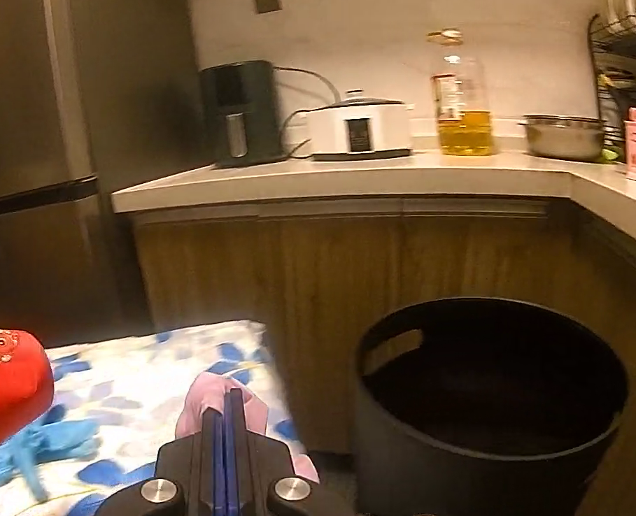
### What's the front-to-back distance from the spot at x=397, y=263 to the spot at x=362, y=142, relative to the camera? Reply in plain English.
The spot at x=362, y=142 is farther by 0.165 meters.

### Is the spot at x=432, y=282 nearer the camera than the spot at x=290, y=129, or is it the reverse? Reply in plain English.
I'd say the spot at x=432, y=282.

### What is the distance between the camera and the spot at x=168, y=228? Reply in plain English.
The camera is 0.941 meters from the spot at x=168, y=228.

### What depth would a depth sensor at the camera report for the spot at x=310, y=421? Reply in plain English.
About 1.009 meters from the camera.

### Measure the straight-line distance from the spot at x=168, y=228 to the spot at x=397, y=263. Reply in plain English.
That's roughly 0.510 meters.

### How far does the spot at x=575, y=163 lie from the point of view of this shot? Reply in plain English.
It's about 0.903 meters away.

